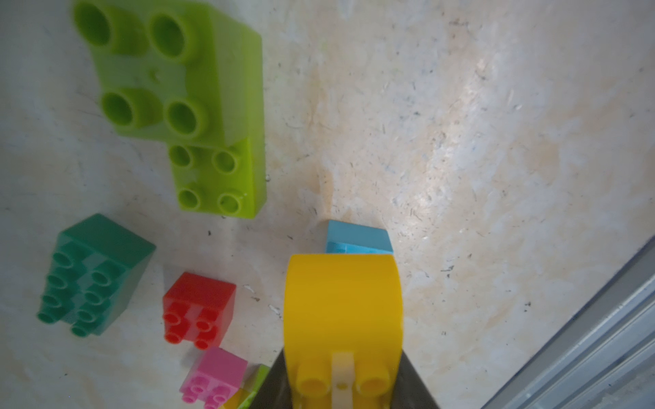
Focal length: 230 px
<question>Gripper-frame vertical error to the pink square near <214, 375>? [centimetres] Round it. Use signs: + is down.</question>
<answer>+7</answer>
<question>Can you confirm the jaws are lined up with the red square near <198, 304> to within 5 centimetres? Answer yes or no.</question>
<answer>No</answer>
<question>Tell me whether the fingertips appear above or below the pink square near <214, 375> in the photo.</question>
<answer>Above</answer>
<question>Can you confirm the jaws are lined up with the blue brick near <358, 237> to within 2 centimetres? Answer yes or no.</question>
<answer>No</answer>
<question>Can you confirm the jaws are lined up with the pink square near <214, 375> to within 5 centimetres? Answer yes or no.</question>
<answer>No</answer>
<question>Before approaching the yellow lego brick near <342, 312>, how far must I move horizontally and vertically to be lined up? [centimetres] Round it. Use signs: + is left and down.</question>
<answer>(+0, -4)</answer>
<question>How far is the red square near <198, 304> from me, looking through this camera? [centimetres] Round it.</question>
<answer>12</answer>
